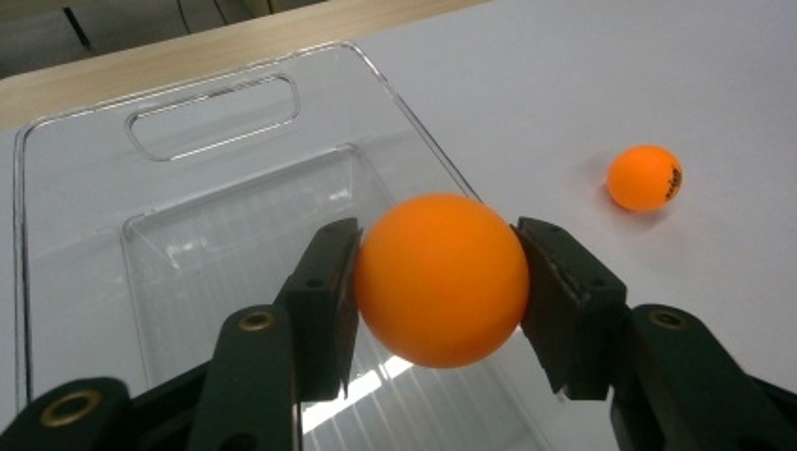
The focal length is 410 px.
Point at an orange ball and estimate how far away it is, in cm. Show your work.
Location: (645, 173)
Opposite edges: (644, 145), (644, 209)
Span in the image = 209 − 145 = 64 px
Physical span ≈ 3.7 cm
Depth = focal length × physical span / span in the image = 410 × 3.7 / 64 = 23.7 cm
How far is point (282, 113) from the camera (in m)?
0.295
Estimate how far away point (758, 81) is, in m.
0.336
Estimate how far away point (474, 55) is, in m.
0.340
